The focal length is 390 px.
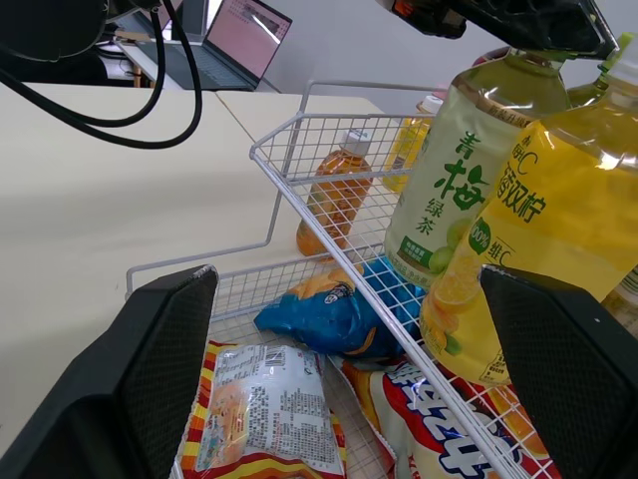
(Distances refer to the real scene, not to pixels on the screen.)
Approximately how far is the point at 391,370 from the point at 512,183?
0.189 m

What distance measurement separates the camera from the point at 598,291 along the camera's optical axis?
0.481 ft

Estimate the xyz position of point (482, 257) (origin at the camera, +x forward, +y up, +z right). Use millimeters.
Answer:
(169, -7, 71)

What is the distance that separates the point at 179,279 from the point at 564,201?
130 mm

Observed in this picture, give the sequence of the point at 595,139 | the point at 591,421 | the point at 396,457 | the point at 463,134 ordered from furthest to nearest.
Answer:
the point at 396,457 > the point at 463,134 > the point at 595,139 > the point at 591,421

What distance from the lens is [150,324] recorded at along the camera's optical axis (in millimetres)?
66

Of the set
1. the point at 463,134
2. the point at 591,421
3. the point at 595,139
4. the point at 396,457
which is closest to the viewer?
the point at 591,421

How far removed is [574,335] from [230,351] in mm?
283

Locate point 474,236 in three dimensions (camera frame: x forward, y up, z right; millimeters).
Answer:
(174, 3, 69)

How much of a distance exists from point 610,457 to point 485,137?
149 millimetres

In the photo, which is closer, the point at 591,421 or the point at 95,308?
the point at 591,421

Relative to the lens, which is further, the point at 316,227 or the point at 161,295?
the point at 316,227

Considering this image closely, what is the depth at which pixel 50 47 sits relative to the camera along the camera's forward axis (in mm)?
172

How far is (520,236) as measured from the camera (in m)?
0.151

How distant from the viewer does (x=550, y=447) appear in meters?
0.074

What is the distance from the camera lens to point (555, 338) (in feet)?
0.235

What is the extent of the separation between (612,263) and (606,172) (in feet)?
0.113

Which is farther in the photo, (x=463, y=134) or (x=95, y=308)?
(x=95, y=308)

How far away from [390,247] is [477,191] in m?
0.080

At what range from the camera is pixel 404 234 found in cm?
24.0

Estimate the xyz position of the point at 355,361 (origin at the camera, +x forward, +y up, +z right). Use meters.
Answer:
(0.324, -0.100, 0.029)

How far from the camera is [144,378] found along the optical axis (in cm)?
6.1

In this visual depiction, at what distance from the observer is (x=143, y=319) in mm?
67
